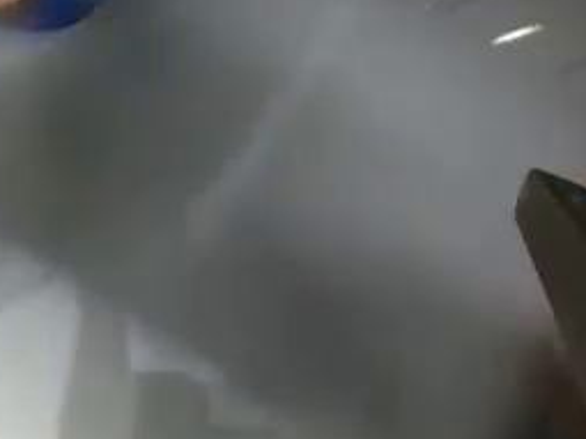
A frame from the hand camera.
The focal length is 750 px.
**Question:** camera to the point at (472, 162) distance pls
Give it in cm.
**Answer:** Roughly 32.2 cm.

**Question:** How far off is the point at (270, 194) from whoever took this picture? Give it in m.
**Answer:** Around 0.294 m.

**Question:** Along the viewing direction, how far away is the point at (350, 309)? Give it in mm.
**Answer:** It's 281 mm away.

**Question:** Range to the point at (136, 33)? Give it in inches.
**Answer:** Its depth is about 12.2 in.

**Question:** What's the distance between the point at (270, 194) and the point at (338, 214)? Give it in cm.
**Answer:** Looks like 2.8 cm.

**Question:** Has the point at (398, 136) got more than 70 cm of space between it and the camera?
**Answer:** no

